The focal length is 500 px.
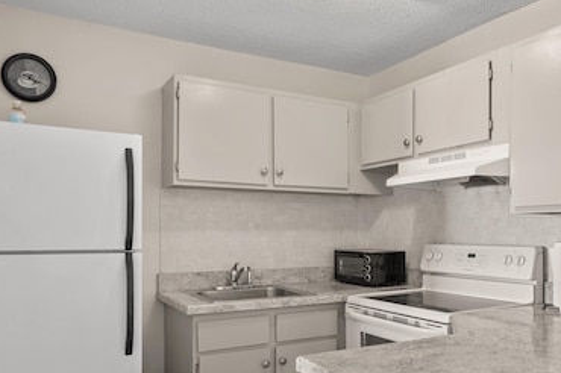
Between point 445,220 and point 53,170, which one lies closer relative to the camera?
point 53,170

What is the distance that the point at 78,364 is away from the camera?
2.00 meters

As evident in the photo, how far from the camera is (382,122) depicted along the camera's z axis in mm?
3122

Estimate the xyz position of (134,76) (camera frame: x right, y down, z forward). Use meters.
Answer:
(-0.84, -0.63, 3.03)

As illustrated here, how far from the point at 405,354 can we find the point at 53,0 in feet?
8.05

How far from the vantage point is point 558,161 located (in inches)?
77.6

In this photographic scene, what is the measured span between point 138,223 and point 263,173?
100 centimetres

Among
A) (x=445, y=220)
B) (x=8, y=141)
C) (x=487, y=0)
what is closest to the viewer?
(x=8, y=141)

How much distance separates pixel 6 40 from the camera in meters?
2.75

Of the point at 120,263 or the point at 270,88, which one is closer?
the point at 120,263

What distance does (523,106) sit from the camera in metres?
2.15

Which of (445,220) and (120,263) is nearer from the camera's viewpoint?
(120,263)

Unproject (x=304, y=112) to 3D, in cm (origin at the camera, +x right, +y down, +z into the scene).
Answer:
(15, -45, 314)

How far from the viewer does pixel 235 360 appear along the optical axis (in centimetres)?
251

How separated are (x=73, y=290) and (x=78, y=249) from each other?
0.54 feet

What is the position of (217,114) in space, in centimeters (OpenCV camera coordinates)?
(-35, -40, 290)

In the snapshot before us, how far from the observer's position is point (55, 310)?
1.98 metres

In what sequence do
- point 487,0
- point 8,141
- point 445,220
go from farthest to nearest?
point 445,220, point 487,0, point 8,141

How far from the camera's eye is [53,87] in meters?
2.80

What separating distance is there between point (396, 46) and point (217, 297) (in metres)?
1.90

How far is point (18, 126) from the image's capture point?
2.01 meters

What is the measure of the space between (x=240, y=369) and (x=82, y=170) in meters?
1.25

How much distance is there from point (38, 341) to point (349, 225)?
7.19 feet
